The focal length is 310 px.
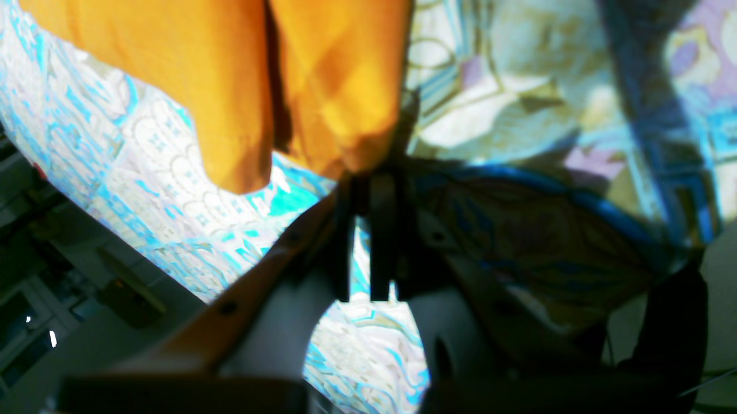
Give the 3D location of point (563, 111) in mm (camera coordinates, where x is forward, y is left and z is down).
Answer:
(68, -42, -22)

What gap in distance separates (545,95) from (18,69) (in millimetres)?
420

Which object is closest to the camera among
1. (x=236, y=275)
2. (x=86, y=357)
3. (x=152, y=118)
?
(x=152, y=118)

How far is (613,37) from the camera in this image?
0.185ft

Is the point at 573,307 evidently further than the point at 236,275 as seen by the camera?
No

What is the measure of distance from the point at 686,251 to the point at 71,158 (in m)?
0.516

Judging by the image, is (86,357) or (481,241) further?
(86,357)

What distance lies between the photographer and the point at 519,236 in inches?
3.70

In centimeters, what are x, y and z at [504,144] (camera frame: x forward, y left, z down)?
(7.9, -3.3, -1.7)

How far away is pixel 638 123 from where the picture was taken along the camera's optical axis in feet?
0.204

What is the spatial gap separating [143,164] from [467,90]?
10.26 inches

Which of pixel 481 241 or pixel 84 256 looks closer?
pixel 481 241

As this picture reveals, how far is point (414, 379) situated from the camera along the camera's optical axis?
0.205 m

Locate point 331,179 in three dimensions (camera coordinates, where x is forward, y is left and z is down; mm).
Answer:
(126, 17, -12)

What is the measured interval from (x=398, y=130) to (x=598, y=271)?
6.9 cm

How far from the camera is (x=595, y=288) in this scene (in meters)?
0.091

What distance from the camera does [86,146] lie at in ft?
0.978

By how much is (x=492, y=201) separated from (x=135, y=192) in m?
0.343

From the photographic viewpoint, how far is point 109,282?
6.064 ft

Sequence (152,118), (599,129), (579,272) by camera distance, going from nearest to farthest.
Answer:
(599,129) < (579,272) < (152,118)

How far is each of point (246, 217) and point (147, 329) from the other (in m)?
2.091

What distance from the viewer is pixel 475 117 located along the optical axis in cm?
7.9

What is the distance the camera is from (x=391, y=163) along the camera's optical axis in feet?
0.321
